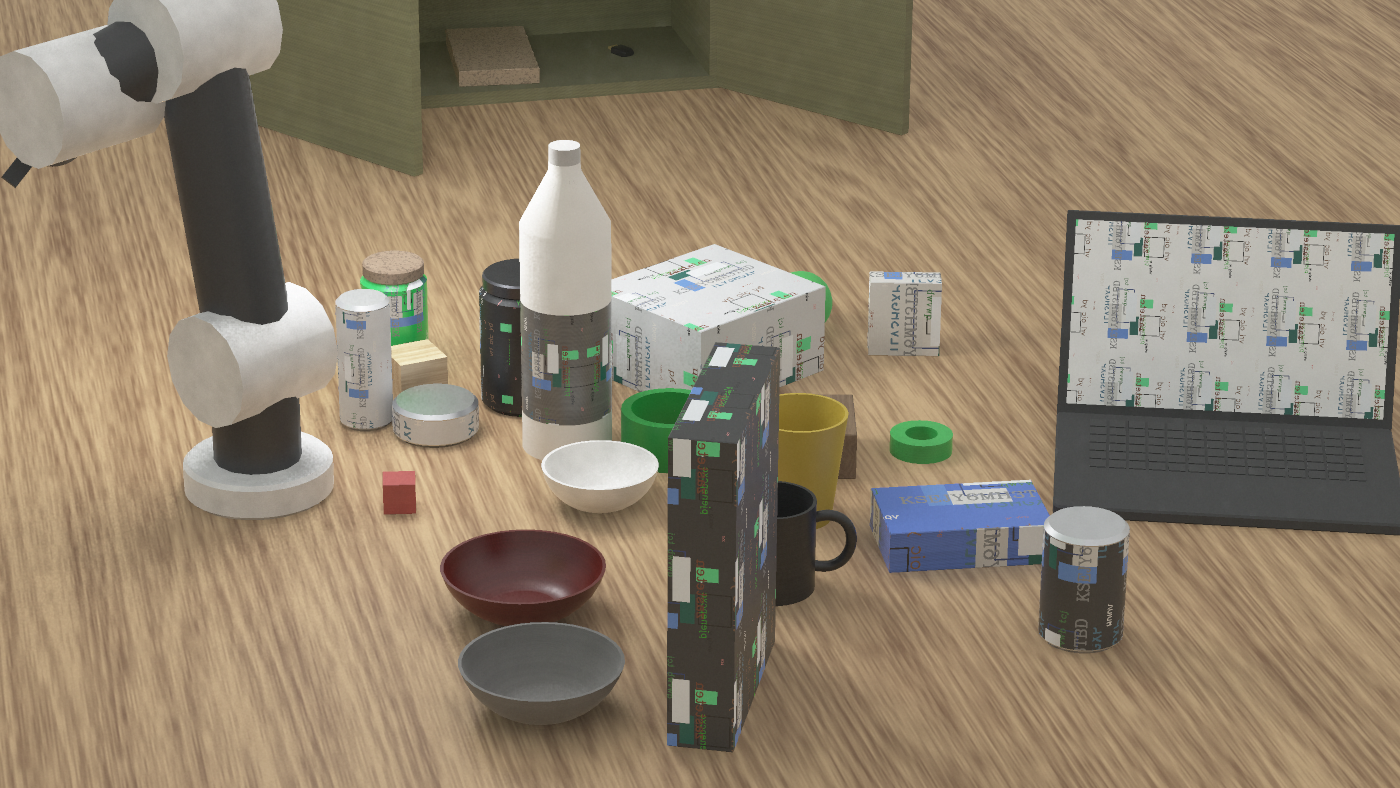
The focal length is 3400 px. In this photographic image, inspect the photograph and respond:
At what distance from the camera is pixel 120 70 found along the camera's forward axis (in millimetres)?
3046

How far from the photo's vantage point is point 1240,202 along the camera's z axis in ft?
13.027

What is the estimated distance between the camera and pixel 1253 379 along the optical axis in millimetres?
3367

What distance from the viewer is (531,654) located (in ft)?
9.510

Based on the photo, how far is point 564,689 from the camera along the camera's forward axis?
2.876 metres

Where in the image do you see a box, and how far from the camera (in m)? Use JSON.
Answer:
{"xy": [904, 313], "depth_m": 3.527}

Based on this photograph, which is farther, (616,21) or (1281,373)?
(616,21)

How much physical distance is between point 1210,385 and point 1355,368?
0.143m

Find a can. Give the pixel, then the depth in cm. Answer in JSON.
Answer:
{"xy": [364, 359], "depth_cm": 332.9}

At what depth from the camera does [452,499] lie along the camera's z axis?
3224 millimetres

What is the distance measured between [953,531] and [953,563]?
33 mm

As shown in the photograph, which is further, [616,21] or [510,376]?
[616,21]

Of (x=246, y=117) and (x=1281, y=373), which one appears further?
(x=1281, y=373)

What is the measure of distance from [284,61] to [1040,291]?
100.6 cm

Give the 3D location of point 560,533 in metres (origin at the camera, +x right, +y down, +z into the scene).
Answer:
(-0.125, 0.125, 3.060)

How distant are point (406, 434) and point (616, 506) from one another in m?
0.269

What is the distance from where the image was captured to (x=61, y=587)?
305.1cm

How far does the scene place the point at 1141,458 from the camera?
3.288m

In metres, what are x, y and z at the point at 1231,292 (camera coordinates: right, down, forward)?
(0.525, -0.100, 3.362)
